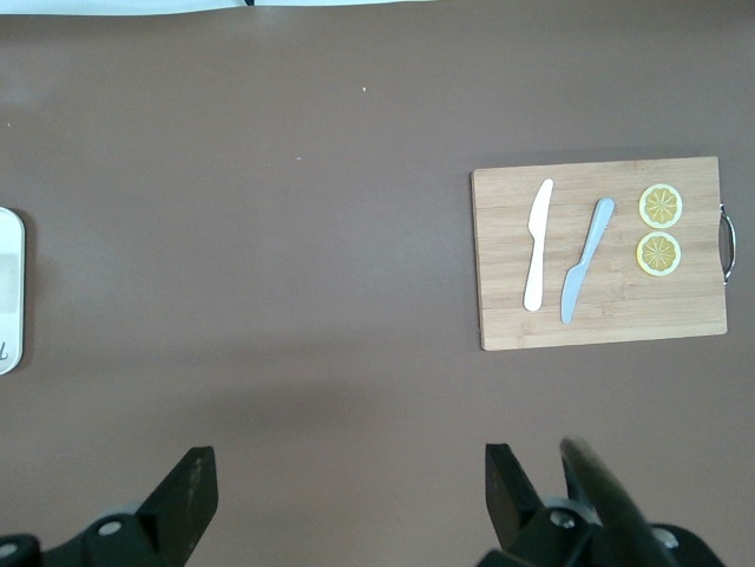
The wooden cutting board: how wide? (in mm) 325
